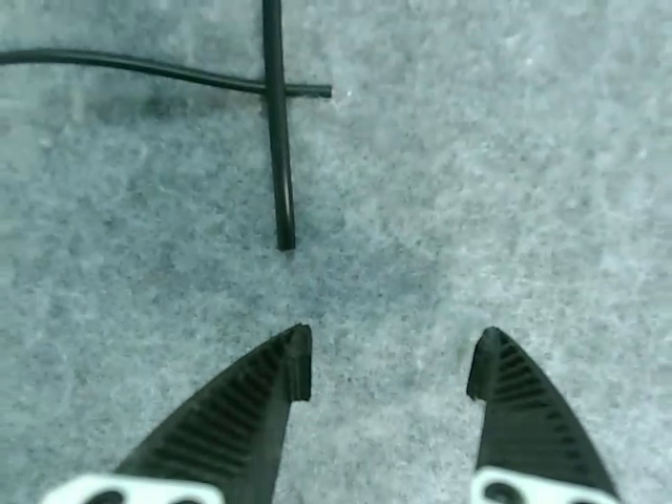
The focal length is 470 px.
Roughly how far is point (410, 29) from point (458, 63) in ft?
0.056

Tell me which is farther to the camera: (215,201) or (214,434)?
(215,201)

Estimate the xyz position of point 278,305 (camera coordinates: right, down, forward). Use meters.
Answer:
(-0.021, 0.016, 0.145)

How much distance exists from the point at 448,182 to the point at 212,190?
0.071 meters

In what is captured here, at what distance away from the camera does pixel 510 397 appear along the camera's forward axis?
97mm

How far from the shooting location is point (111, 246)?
148 mm

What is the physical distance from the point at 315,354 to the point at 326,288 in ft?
0.068

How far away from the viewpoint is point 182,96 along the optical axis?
0.471 ft

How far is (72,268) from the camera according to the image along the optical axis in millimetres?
150

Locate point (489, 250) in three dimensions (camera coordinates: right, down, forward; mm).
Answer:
(42, -1, 139)

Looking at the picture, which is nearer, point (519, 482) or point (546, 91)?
point (519, 482)

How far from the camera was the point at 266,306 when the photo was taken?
146 mm

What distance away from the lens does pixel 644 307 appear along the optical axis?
13.8cm

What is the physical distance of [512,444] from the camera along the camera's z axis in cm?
8.5

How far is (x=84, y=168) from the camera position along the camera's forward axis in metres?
0.147

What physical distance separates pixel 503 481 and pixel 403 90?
0.344 ft

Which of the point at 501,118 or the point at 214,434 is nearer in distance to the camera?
the point at 214,434

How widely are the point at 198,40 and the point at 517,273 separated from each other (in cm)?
11.7

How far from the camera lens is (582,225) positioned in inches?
5.38

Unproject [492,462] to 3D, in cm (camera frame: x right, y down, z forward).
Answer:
(2.5, 3.6, 8.2)

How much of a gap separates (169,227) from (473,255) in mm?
93
